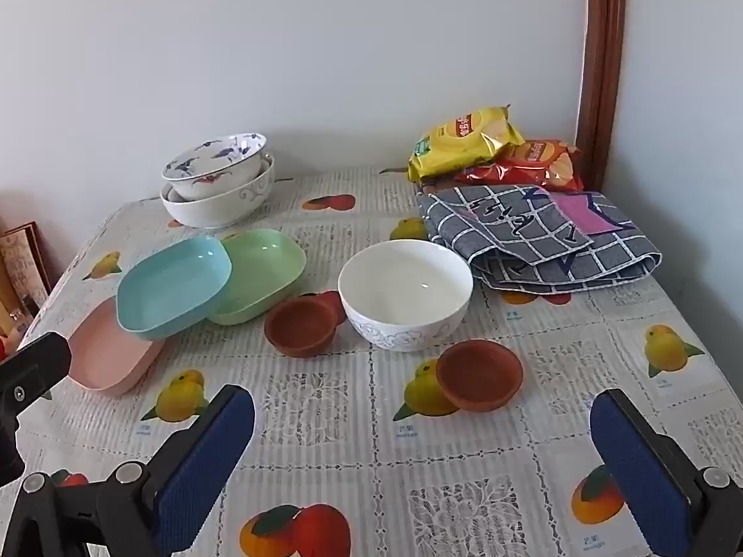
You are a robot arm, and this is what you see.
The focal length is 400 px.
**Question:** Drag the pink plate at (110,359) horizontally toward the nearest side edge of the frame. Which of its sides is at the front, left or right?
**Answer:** left

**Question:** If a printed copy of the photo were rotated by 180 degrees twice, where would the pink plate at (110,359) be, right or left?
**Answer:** left

